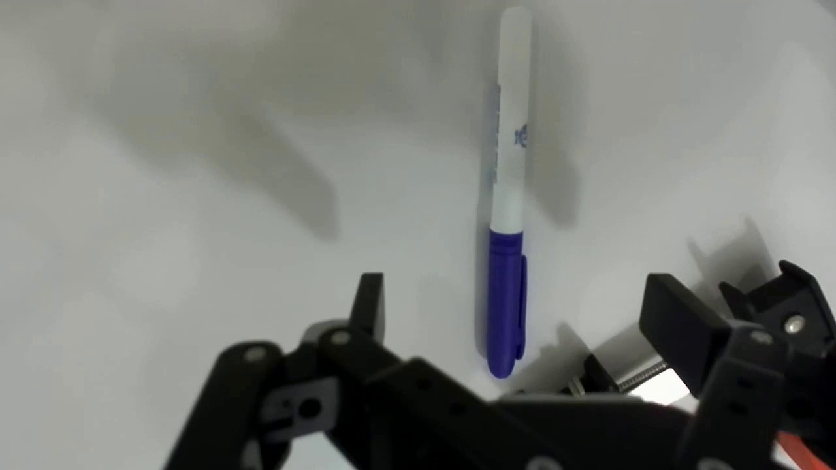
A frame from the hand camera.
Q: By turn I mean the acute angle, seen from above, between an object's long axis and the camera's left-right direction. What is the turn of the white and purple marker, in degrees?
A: ~88°
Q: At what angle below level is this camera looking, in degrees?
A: ~71°
